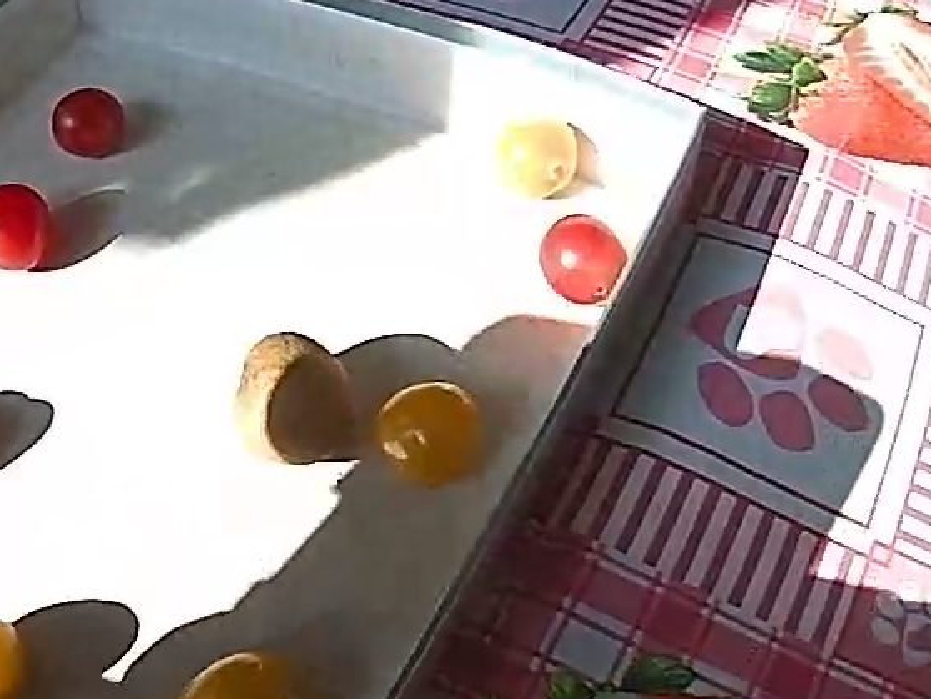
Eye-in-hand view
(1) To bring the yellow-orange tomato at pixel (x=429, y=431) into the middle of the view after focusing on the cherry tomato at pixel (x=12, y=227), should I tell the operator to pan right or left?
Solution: Right
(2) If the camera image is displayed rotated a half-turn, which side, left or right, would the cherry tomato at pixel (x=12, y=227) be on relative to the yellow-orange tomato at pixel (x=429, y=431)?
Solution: Right
